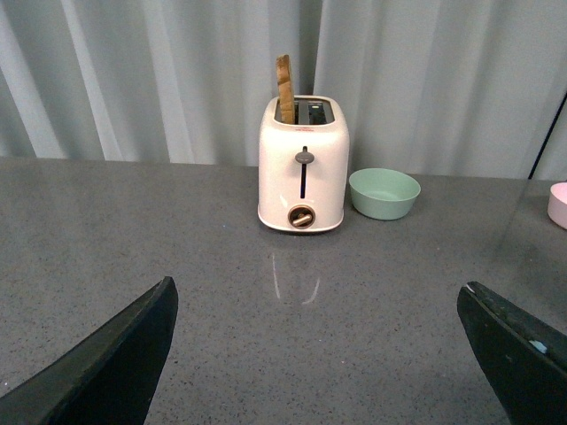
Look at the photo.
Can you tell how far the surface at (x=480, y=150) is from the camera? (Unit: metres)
0.721

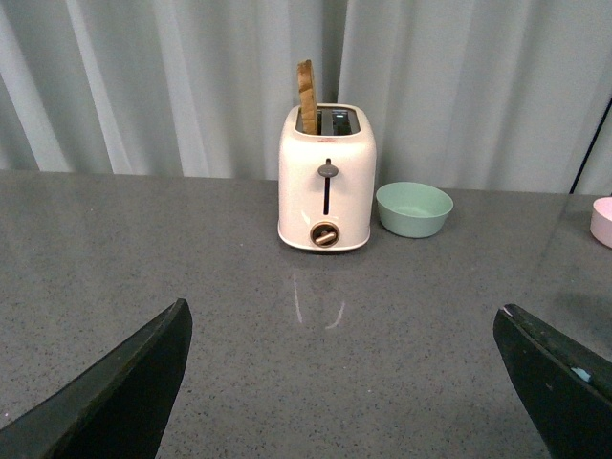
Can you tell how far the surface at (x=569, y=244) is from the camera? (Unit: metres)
0.591

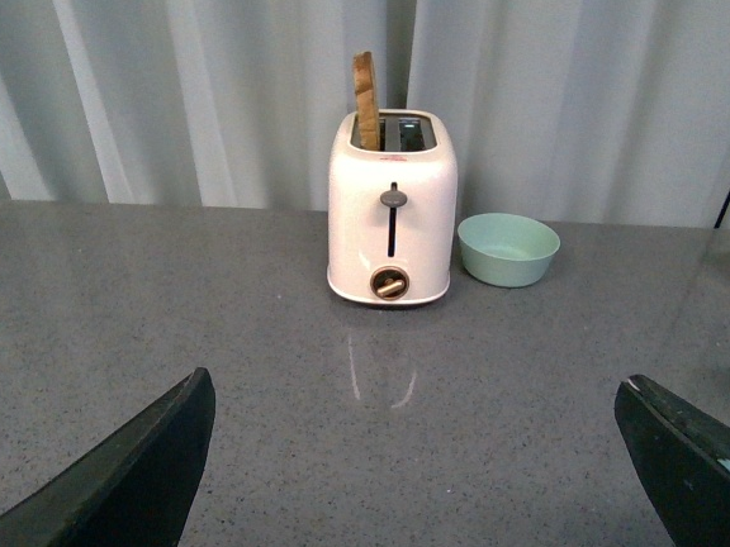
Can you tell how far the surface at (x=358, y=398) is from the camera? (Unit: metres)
0.433

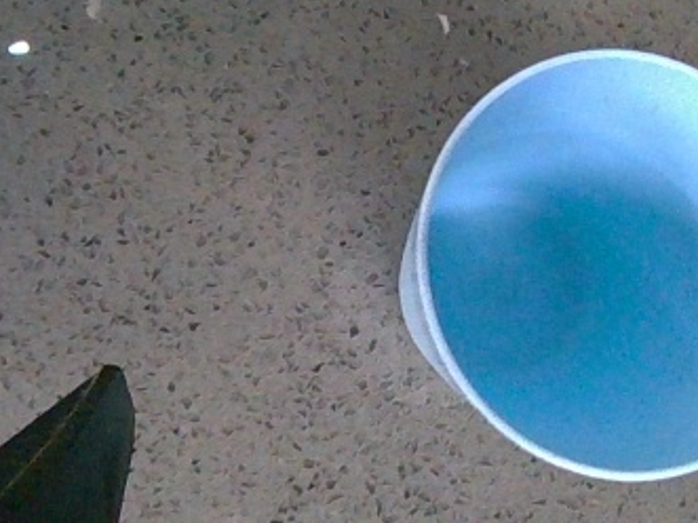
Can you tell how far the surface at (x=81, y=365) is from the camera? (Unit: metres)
0.212

